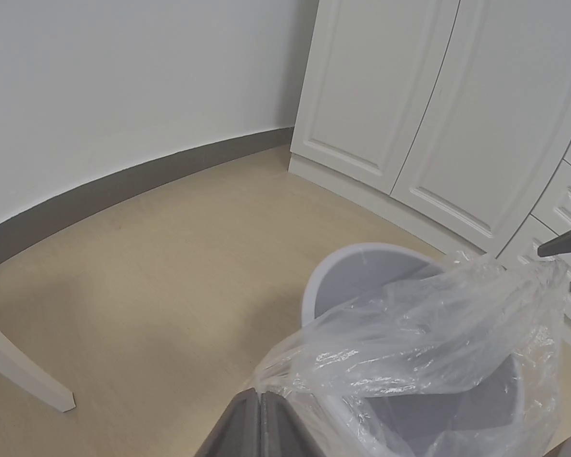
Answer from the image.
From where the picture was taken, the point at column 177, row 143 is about 73.7cm away.
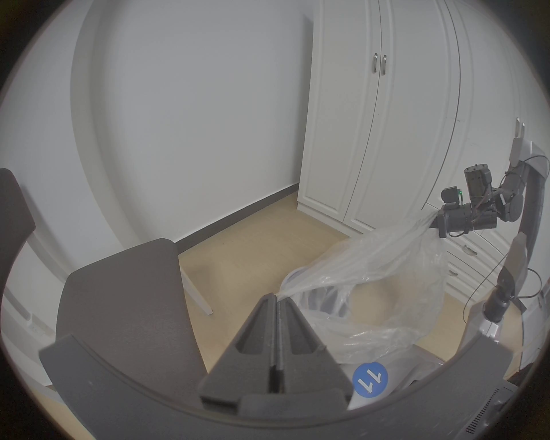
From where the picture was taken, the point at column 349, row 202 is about 88.0cm away.
